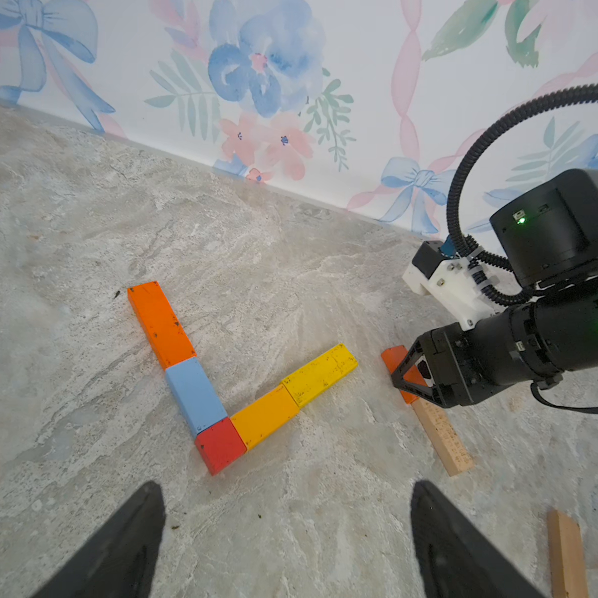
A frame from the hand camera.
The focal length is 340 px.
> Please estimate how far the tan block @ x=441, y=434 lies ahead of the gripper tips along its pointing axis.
18.9 cm
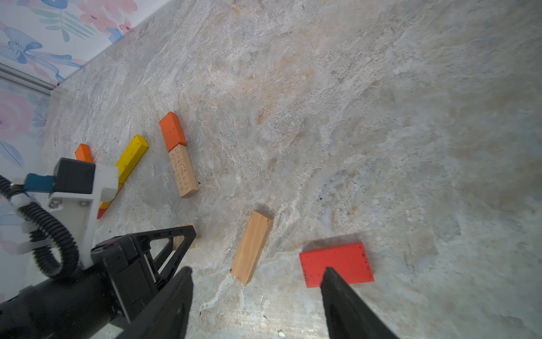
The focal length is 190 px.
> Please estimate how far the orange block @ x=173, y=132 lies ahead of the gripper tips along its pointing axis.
23.3 cm
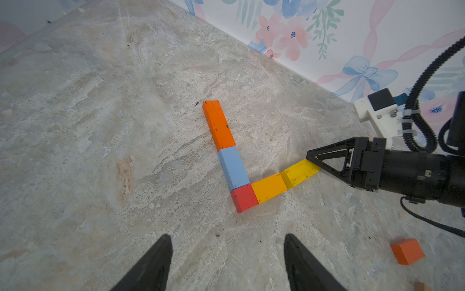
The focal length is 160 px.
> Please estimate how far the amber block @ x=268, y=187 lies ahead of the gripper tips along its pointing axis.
13.6 cm
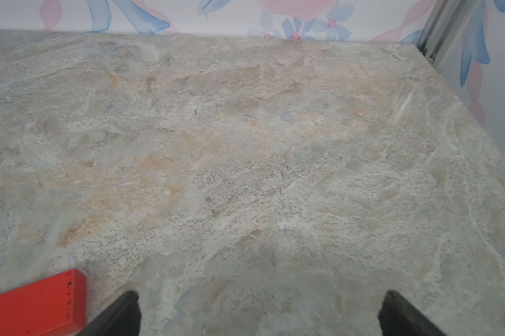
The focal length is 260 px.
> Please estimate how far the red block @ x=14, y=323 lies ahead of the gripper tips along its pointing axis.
2.4 cm
